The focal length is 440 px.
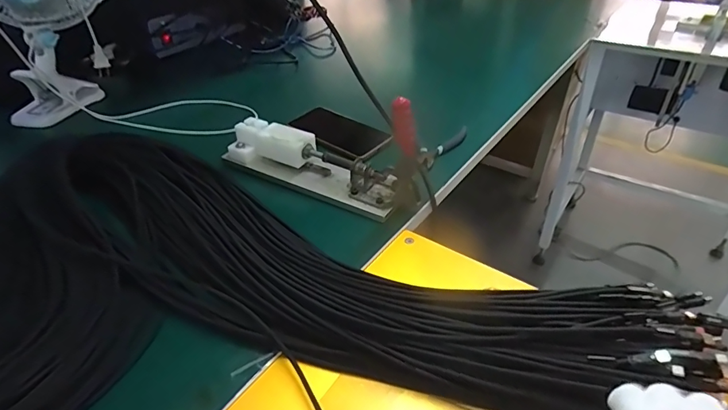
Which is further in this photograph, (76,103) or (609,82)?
(609,82)

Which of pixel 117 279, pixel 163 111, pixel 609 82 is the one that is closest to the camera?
pixel 117 279

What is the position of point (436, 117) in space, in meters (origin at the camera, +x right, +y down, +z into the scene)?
(0.280, -0.337, 1.688)

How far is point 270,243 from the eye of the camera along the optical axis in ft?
1.44

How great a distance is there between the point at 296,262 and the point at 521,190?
1.50m

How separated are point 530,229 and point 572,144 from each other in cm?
54.1

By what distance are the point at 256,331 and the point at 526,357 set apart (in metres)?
0.22

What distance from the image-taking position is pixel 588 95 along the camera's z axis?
44.44 inches

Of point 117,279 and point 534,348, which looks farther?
point 117,279

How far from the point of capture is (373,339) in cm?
36.0

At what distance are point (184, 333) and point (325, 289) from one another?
0.13 metres

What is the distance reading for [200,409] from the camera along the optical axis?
33.6 cm

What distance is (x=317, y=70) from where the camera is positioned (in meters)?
0.99

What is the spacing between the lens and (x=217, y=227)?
0.47m

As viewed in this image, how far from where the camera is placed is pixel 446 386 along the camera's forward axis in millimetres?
348

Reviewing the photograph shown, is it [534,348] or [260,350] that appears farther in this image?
[260,350]

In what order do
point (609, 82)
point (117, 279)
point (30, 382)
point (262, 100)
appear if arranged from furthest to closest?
point (609, 82) > point (262, 100) > point (117, 279) > point (30, 382)

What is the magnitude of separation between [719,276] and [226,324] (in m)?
1.64

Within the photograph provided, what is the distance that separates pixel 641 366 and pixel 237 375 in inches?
11.93

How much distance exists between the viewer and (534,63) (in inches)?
60.21

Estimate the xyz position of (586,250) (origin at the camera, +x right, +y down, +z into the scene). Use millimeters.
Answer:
(785, 161, 1545)

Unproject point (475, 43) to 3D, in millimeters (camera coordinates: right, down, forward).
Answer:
(384, -556, 1506)

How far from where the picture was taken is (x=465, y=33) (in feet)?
4.92
